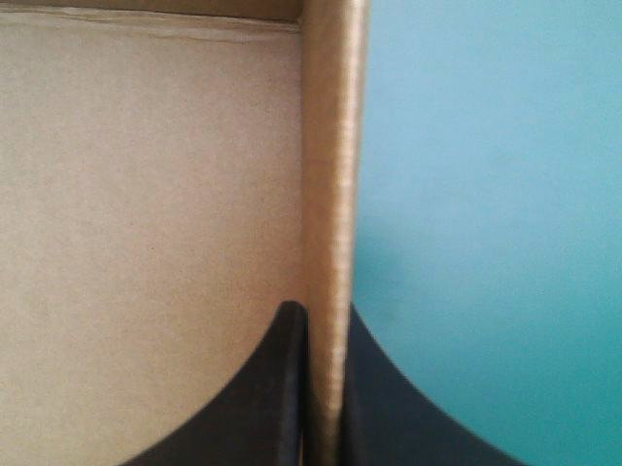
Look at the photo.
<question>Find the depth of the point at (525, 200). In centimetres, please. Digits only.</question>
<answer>18.1</answer>
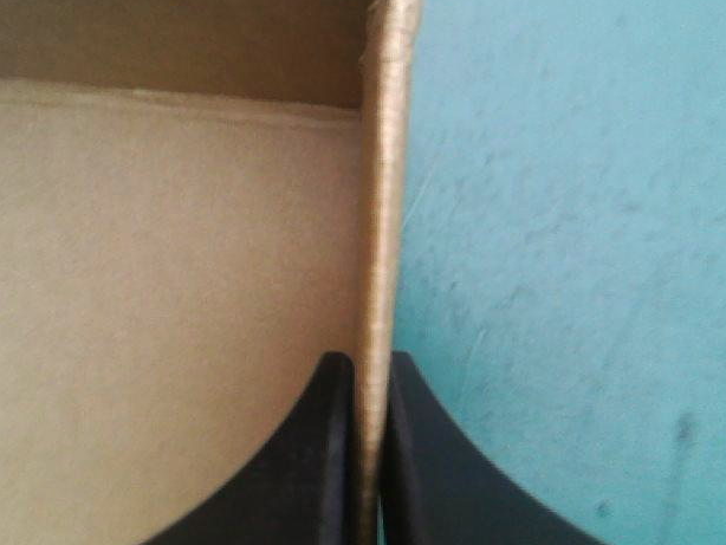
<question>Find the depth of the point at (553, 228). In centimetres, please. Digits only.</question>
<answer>19.2</answer>
